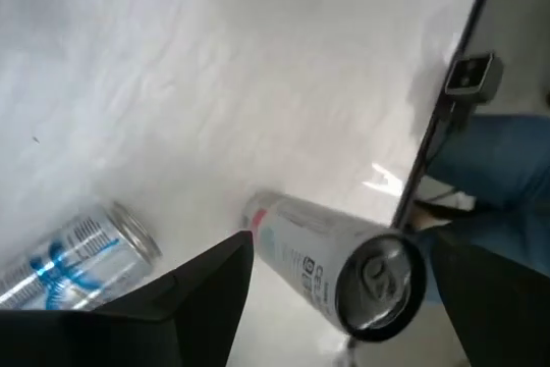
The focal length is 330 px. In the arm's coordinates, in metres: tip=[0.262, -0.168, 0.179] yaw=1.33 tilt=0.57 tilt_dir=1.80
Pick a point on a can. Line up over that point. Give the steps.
Can: at (342, 245)
Spot straight below the gripper: (212, 190)
Offset right in the picture ≈ 0.024 m
Offset up in the picture ≈ -0.012 m
Picture right, in the arm's axes = (cos(yaw), sin(yaw)) = (cos(1.33), sin(1.33)) = (0.238, 0.971)
Picture up, in the arm's axes = (-sin(yaw), cos(yaw)) = (-0.971, 0.238)
Move = offset right × picture right + offset up × picture up = 0.024 × (0.238, 0.971) + (-0.012) × (-0.971, 0.238) = (0.017, 0.020) m
New position = tip + move = (0.262, -0.168) + (0.017, 0.020) = (0.279, -0.148) m
Length of the move = √(0.017² + 0.020²) = 0.026 m
Lined up before moving (within 0.02 m)? 0.026 ≥ 0.02, so no
